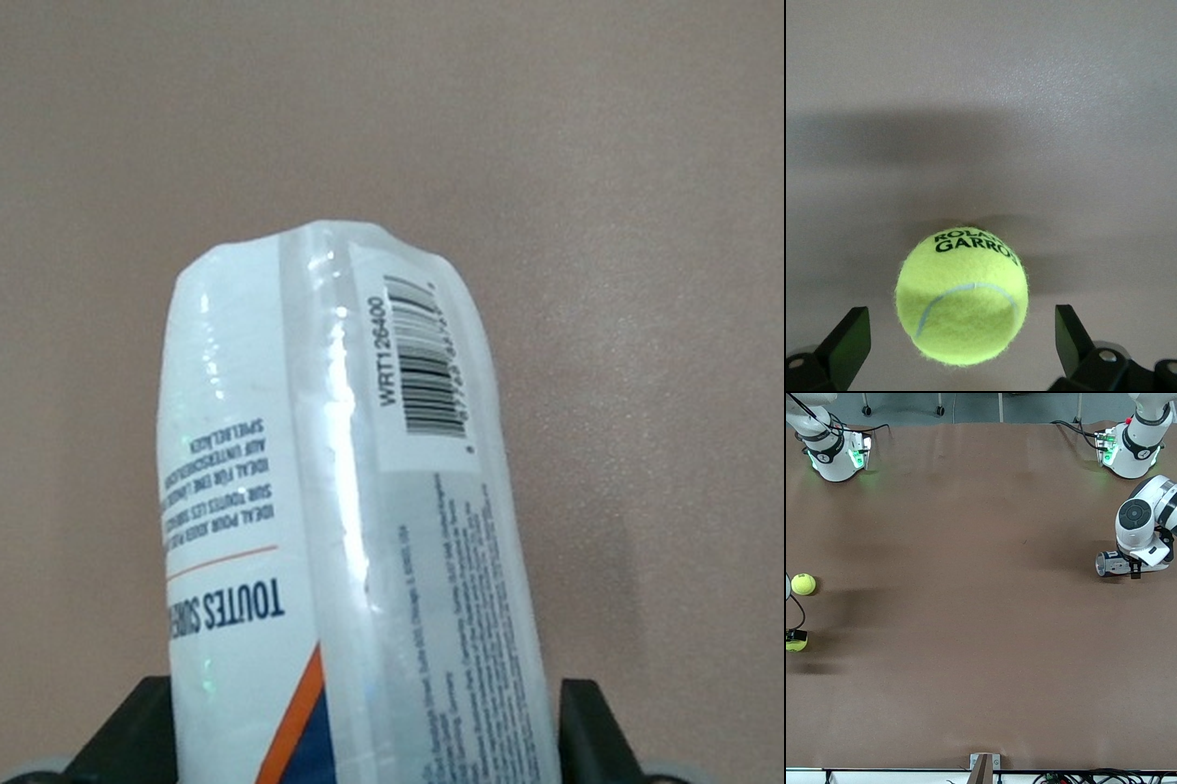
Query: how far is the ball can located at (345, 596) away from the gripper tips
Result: 7.0 centimeters
